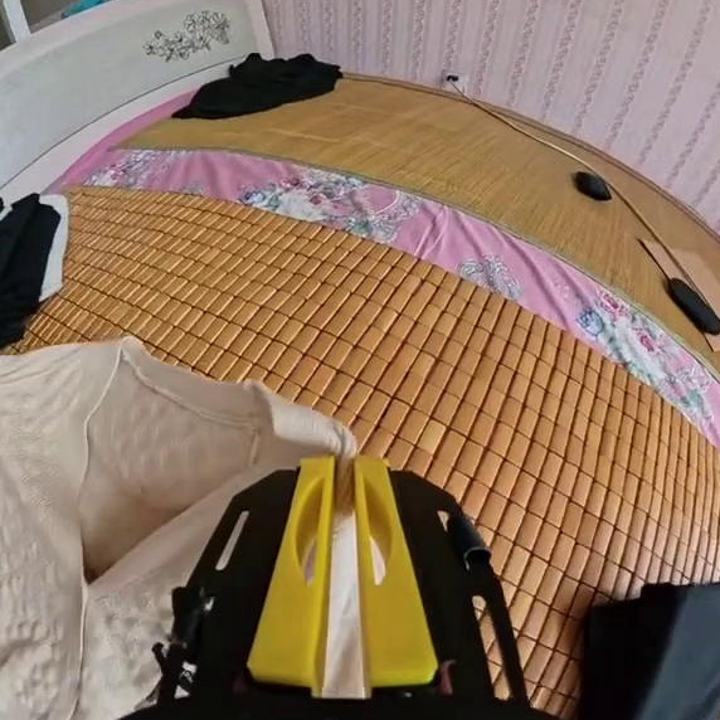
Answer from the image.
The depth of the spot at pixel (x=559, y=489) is 14.8 in.
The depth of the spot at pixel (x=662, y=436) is 16.9 in.
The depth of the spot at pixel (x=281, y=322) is 19.4 in.
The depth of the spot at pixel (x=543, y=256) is 24.9 in.
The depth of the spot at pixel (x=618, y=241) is 28.2 in.
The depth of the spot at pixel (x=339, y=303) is 20.4 in.
